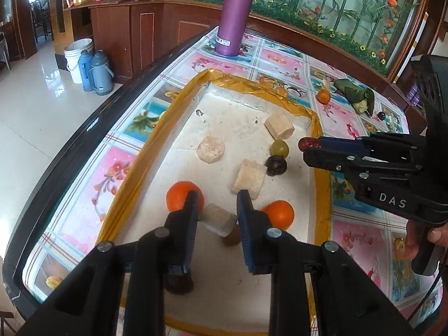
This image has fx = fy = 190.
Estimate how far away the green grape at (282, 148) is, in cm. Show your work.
True size ≈ 2.5 cm
Edges: (270, 146), (289, 150)
Apparent size = √((289 − 270)² + (150 − 146)²) = 19 px
Depth = focal length × true size ÷ apparent size = 190 × 2.5 ÷ 19 = 25.0 cm
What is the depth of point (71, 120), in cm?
113.9
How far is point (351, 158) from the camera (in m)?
0.13
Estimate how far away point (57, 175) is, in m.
0.16
